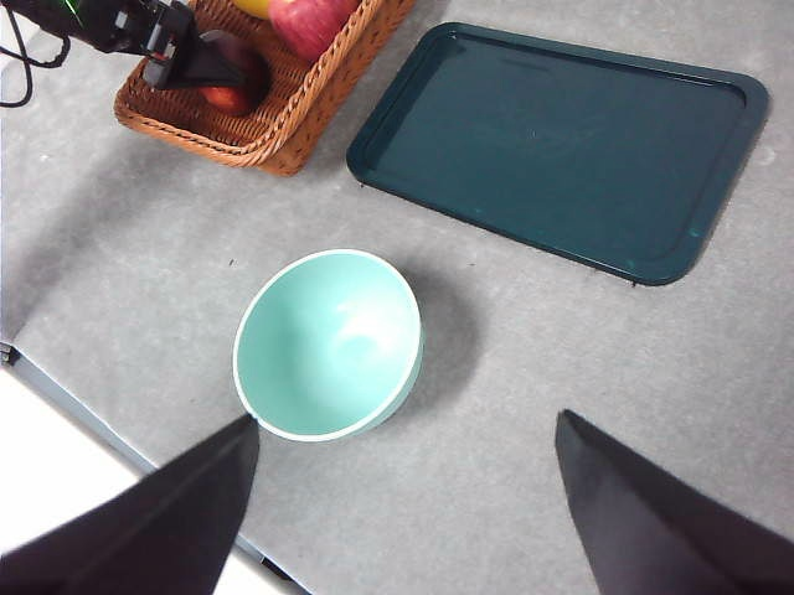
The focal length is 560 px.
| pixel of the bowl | <329, 341> |
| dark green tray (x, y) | <565, 141> |
